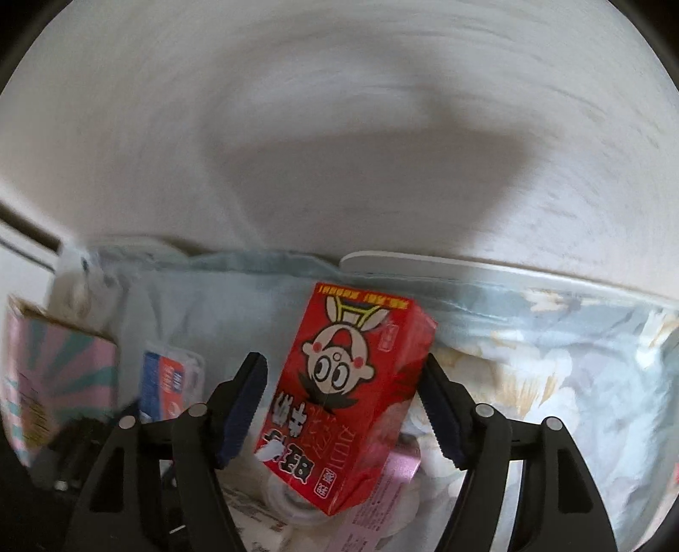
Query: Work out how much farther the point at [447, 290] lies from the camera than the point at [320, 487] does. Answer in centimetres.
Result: 3.5
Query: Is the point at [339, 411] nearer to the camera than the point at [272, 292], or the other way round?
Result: point at [339, 411]
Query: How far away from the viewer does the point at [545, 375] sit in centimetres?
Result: 9.1
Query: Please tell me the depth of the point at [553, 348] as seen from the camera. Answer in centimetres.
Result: 9.3
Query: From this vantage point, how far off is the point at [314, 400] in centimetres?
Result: 9.3
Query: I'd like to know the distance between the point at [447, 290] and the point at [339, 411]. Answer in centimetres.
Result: 6.7
